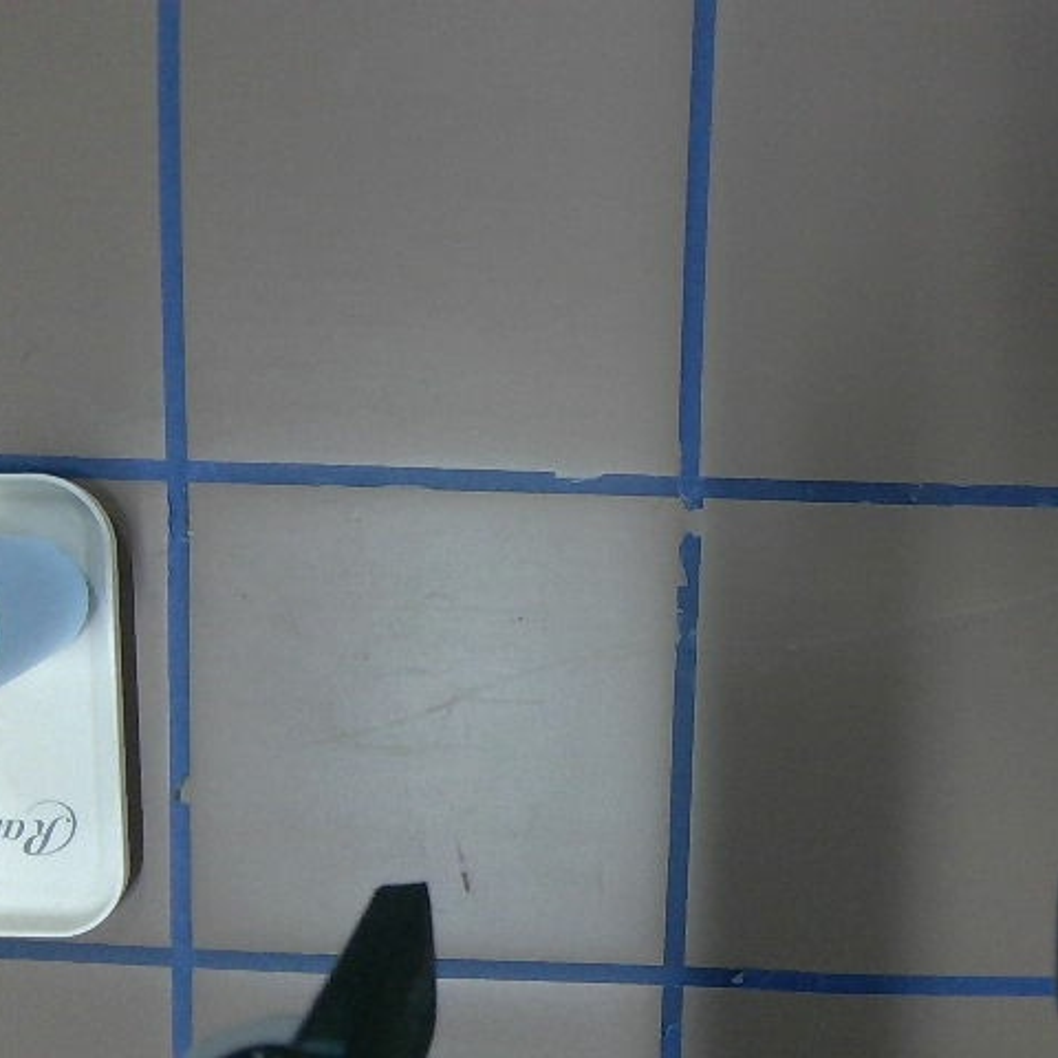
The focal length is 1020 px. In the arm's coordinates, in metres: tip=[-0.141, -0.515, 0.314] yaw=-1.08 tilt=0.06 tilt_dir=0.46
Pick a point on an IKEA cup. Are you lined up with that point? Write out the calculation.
IKEA cup: at (16, 589)
Spot straight below the gripper: (692, 617)
Offset right in the picture ≈ -0.278 m
Offset up in the picture ≈ 0.026 m
Picture right, in the arm's axes = (cos(yaw), sin(yaw)) = (cos(-1.08), sin(-1.08)) = (0.471, -0.882)
Picture up, in the arm's axes = (-sin(yaw), cos(yaw)) = (0.882, 0.471)
Move = offset right * picture right + offset up * picture up = -0.278 * (0.471, -0.882) + 0.026 * (0.882, 0.471) = (-0.108, 0.257) m
Target = tip + move = (-0.141, -0.515) + (-0.108, 0.257) = (-0.249, -0.258) m
Distance to move = sqrt((-0.108)^2 + 0.257^2) = 0.279 m
Lined up (within 0.02 m)? 0.279 >= 0.02, so no
